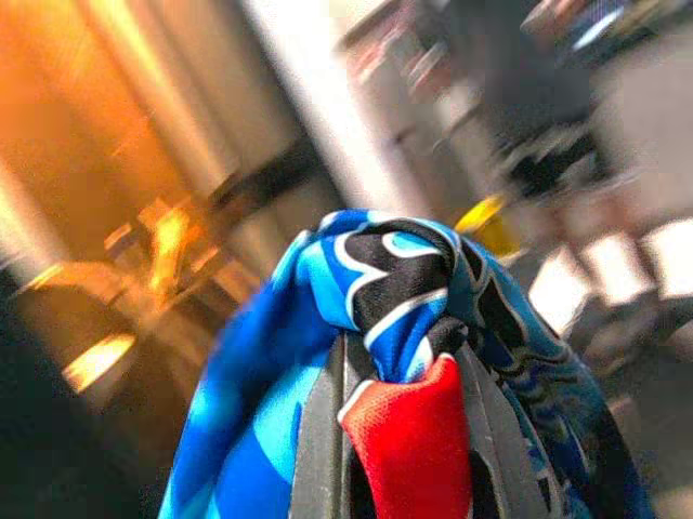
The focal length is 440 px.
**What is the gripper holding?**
a patterned piece of fabric

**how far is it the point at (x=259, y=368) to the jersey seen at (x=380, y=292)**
1.7 inches.

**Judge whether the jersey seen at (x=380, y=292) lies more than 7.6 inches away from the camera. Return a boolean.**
False

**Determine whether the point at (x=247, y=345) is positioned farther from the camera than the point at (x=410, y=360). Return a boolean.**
True

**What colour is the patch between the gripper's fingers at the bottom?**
bright red

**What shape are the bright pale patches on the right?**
They look roughly four-sided, with blurred edges.

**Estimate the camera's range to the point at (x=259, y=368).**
4.2 inches.

